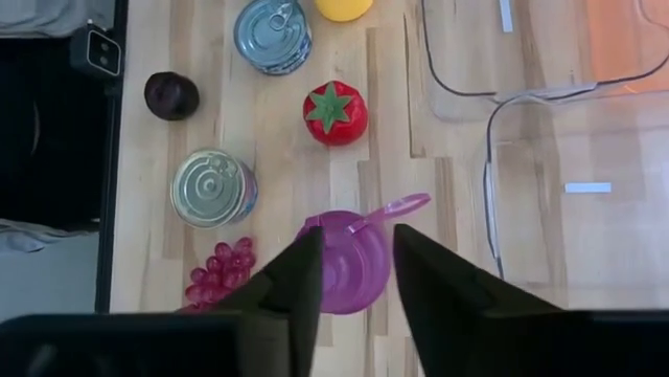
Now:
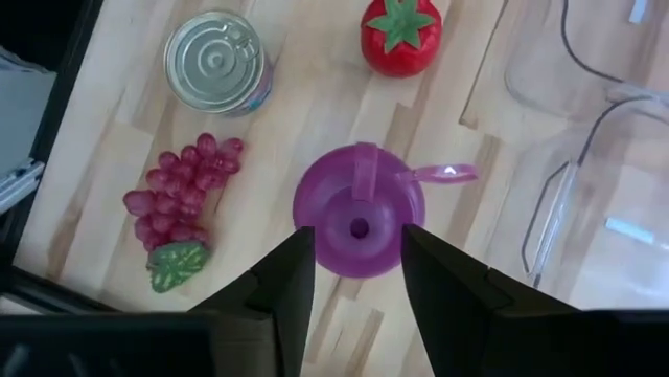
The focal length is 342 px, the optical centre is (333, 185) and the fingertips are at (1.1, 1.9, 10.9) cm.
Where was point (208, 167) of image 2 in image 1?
[230, 268]
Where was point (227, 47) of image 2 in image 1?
[214, 173]
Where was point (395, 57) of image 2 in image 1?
[335, 133]
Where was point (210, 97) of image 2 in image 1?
[214, 215]
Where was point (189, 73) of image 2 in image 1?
[193, 203]
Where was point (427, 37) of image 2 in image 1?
[352, 110]
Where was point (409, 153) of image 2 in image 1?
[381, 196]
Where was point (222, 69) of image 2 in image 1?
[215, 191]
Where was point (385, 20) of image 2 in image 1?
[317, 111]
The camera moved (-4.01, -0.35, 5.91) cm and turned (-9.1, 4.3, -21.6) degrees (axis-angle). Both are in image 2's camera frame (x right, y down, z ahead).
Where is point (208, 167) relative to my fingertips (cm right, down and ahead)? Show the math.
Same point in image 1: (230, 268)
Lens distortion: small
Without the rotation = (230, 268) rotated by (9.1, -4.3, 21.6) degrees = (190, 166)
Shift in x = 190 − 208 = -18 px
Pixels from centre = 190 − 333 = -143 px
Depth = (focal length × move right − pixels from centre × move ahead) ÷ shift = (342 × (-4.01) − (-143) × 5.91) ÷ (-18) = (-1371.42 − (-845.13)) ÷ (-18) = -526.29 ÷ (-18) = 29.2 cm
Right of the camera = (x − centre x) × depth ÷ focal length = (208 − 333) × 29.2 ÷ 342 = -10.7 cm
Down from the camera = (y − centre y) × depth ÷ focal length = (167 − 185) × 29.2 ÷ 342 = -1.5 cm
Offset = (right, down, depth) − fingertips = (-10.7, -1.5, 29.2) − (1.1, 1.9, 10.9) = (-11.8, -3.4, 18.3) cm
Between the fingers? no
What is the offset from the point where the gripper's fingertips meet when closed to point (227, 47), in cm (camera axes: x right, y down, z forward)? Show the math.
Same point in image 1: (214, 173)
Lens distortion: small
Without the rotation = (214, 173) rotated by (9.1, -4.3, 21.6) degrees = (205, 67)
Shift in x = 205 − 227 = -22 px
Pixels from centre = 205 − 333 = -128 px
Depth = (focal length × move right − pixels from centre × move ahead) ÷ shift = (342 × (-4.01) − (-128) × 5.91) ÷ (-22) = (-1371.42 − (-756.48)) ÷ (-22) = -614.94 ÷ (-22) = 28.0 cm
Right of the camera = (x − centre x) × depth ÷ focal length = (227 − 333) × 28.0 ÷ 342 = -8.7 cm
Down from the camera = (y − centre y) × depth ÷ focal length = (47 − 185) × 28.0 ÷ 342 = -11.3 cm
Offset = (right, down, depth) − fingertips = (-8.7, -11.3, 28.0) − (1.1, 1.9, 10.9) = (-9.8, -13.2, 17.1) cm
Between the fingers? no
